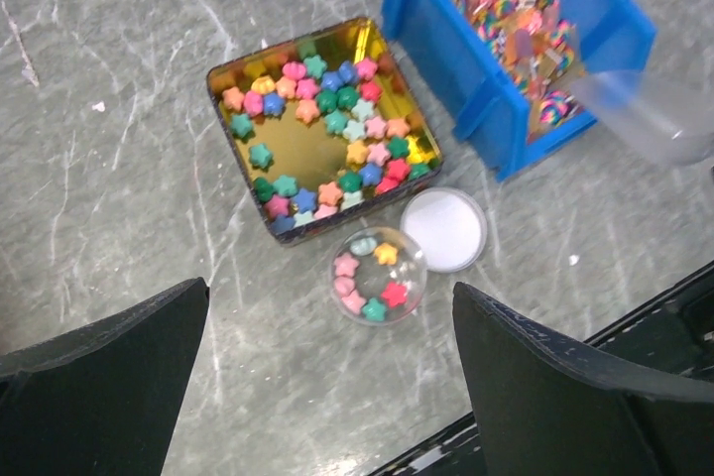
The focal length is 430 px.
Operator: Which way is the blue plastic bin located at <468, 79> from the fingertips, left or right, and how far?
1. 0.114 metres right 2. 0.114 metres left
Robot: 1. 0.114 metres right
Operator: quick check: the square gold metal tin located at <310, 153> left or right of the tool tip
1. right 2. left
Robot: 2. left
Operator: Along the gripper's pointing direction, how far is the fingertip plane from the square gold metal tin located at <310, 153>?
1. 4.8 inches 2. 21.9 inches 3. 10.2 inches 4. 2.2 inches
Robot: 3. 10.2 inches
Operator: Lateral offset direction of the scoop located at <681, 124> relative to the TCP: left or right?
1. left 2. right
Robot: 2. right
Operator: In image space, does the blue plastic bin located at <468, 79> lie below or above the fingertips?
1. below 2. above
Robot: 2. above
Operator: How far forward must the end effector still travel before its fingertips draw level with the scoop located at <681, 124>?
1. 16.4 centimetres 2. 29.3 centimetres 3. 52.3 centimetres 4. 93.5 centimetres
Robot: 1. 16.4 centimetres
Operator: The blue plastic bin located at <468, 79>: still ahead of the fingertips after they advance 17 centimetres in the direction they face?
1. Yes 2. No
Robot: 1. Yes
